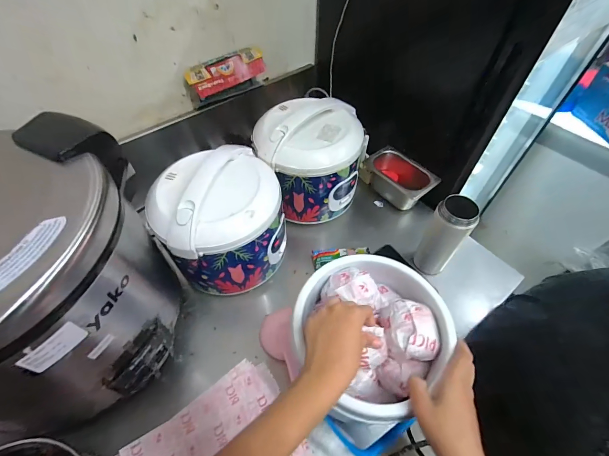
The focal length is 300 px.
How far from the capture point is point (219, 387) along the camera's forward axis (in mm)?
566

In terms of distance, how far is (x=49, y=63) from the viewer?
547 mm

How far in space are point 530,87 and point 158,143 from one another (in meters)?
1.095

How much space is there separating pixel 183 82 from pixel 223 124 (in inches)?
8.02

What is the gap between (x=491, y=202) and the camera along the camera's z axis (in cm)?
121.6

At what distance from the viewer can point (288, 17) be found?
0.796 m

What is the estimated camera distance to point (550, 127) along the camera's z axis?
104.9 centimetres

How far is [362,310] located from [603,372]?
346 mm

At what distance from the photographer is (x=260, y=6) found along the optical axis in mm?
732

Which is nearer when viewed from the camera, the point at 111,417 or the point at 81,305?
the point at 81,305

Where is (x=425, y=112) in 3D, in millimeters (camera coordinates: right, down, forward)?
(290, -278, 731)

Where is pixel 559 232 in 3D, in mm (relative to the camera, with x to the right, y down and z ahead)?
(928, 16, 1108)

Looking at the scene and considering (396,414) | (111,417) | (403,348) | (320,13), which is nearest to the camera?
(396,414)

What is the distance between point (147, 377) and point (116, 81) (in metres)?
0.576

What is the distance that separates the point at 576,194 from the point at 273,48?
107.7 cm

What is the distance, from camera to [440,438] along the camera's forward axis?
31.2 centimetres

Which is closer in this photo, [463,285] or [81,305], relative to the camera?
[81,305]

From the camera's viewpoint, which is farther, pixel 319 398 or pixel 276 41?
pixel 276 41

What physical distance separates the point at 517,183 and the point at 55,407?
55.85 inches

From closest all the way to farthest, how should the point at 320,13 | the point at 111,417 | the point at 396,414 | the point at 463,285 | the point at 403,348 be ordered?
the point at 396,414 < the point at 403,348 < the point at 111,417 < the point at 463,285 < the point at 320,13

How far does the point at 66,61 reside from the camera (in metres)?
0.558

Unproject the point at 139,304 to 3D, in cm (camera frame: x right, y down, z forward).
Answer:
(-26.1, 12.1, 48.2)

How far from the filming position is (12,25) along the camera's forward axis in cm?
49.6
